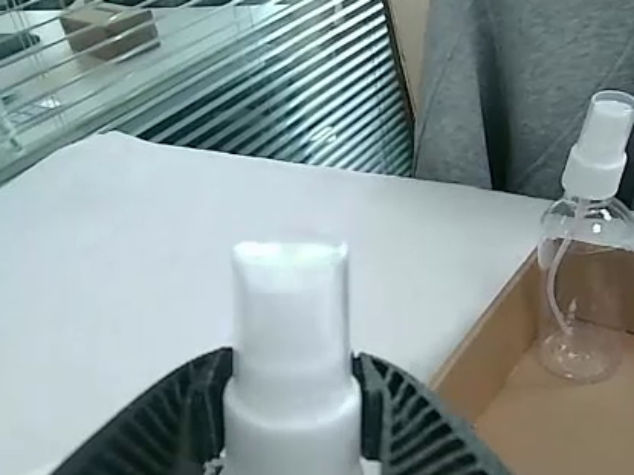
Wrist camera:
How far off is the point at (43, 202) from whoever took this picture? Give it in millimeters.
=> approx. 730 millimeters
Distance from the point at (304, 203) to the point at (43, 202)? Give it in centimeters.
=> approx. 29.5 centimeters
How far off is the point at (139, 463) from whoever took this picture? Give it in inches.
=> approx. 3.8 inches
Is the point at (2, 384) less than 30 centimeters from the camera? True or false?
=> false
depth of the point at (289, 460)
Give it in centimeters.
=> approx. 12.2 centimeters
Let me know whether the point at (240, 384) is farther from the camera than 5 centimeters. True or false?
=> true
